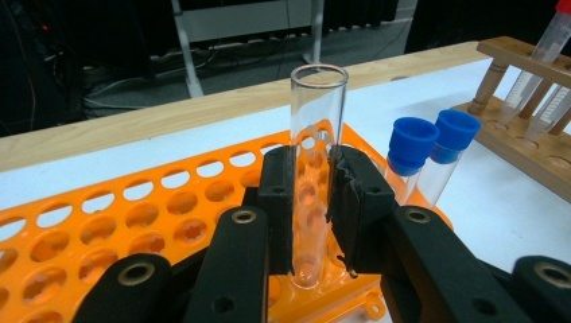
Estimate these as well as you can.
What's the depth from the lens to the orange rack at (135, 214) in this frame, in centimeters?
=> Roughly 16.7 cm.
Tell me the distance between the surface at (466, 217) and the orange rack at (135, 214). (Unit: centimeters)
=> 23.2 cm or so.
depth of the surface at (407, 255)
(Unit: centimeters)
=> It's 6.0 cm away.
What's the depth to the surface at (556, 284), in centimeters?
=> I'd estimate 5.3 cm.
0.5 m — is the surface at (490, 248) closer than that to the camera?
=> yes
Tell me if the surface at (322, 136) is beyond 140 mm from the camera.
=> no
